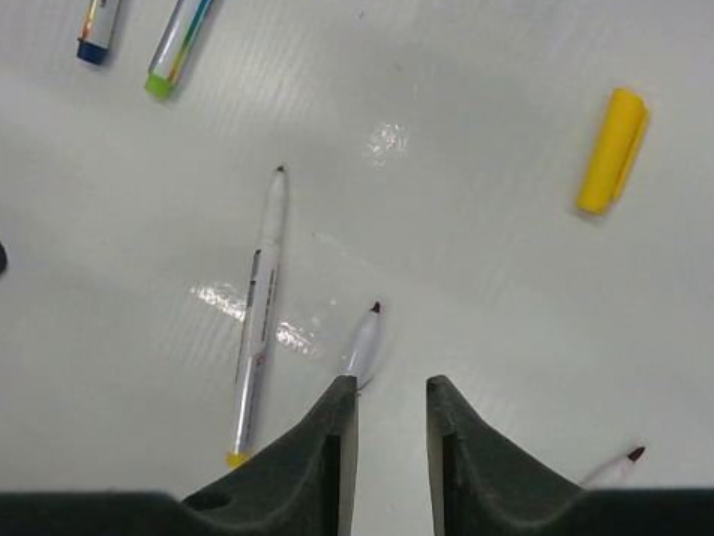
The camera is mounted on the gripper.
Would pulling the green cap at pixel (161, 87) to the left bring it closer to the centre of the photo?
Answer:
no
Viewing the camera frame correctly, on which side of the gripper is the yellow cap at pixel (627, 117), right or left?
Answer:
right
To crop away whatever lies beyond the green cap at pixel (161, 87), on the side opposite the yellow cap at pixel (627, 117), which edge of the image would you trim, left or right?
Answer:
left
